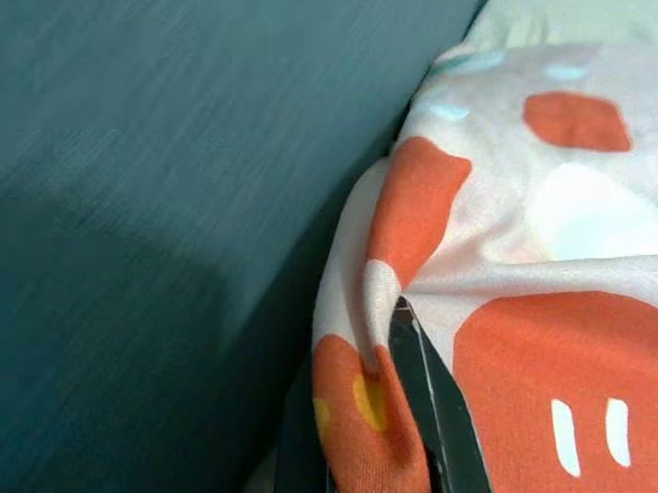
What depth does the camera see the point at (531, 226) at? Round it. 5 inches.
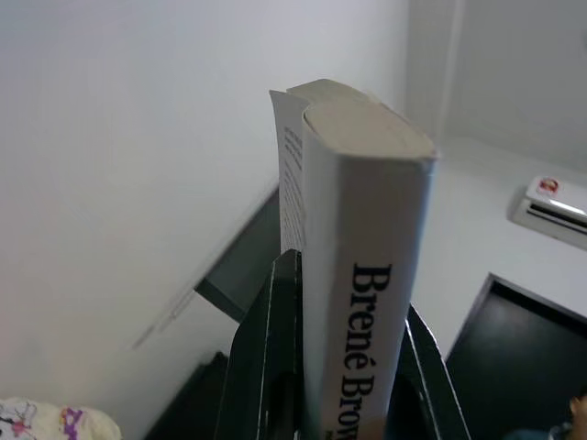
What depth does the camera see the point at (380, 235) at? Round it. 2 inches.
